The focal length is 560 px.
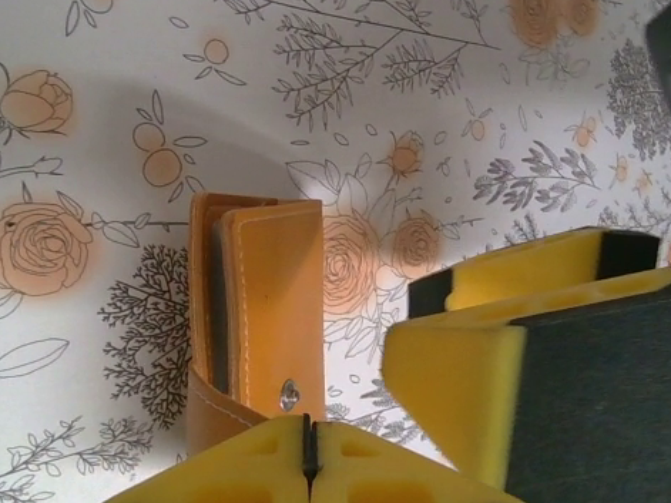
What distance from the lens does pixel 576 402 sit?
102 millimetres

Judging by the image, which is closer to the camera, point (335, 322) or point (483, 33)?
point (335, 322)

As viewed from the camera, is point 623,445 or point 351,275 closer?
point 623,445

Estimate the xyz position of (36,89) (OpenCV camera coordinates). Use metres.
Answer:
(-0.082, -0.044, 0.145)

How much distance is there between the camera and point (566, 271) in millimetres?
178

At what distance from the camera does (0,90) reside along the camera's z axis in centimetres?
14.0

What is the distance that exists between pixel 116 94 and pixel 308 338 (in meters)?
0.09

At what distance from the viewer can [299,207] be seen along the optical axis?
170 mm

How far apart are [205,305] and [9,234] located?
57 millimetres

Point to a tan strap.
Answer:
(211, 412)

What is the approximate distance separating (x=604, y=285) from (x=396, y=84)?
132mm

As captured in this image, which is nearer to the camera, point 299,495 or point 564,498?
point 299,495

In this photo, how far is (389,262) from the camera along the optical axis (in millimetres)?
230

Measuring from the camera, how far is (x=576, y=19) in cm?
30.2

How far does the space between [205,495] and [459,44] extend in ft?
0.74

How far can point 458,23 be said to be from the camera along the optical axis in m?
0.25

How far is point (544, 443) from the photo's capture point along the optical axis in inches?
4.11

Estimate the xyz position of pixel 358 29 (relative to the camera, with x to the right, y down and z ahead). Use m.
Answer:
(0.009, -0.085, 0.212)
